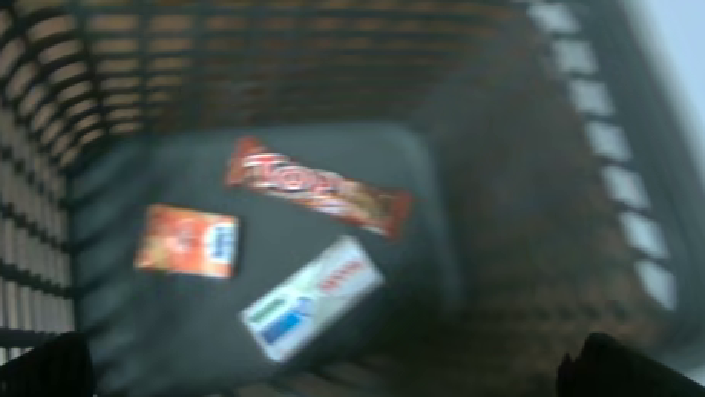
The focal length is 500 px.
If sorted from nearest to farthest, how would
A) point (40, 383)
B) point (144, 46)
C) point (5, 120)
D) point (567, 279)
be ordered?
point (40, 383), point (5, 120), point (144, 46), point (567, 279)

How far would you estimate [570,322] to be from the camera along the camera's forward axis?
37.7 centimetres

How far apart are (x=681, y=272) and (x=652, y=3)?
409 mm

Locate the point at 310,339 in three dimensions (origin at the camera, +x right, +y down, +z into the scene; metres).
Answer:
(-0.038, 0.124, 0.442)

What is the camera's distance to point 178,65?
0.356 m

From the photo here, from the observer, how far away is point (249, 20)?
331 millimetres

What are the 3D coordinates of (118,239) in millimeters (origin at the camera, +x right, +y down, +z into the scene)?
(-199, 35, 415)

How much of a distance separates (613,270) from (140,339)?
366 millimetres

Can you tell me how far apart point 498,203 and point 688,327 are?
0.190 meters

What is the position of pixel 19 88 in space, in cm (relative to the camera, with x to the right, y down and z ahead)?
(-20.2, -6.7, 28.9)

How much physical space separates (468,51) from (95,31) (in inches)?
11.77

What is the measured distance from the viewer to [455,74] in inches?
18.42

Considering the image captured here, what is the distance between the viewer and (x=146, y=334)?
40.2cm

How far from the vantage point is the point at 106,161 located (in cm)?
42.8

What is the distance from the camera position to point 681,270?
0.319 metres

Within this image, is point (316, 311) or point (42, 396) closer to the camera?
point (42, 396)

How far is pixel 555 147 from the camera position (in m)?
0.402

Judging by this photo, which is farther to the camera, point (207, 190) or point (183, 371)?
point (207, 190)

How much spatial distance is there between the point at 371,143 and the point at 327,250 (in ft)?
0.426

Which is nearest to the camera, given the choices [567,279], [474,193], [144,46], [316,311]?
[144,46]

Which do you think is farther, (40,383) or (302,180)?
(302,180)

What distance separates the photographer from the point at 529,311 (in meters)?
0.423

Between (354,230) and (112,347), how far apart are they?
235mm
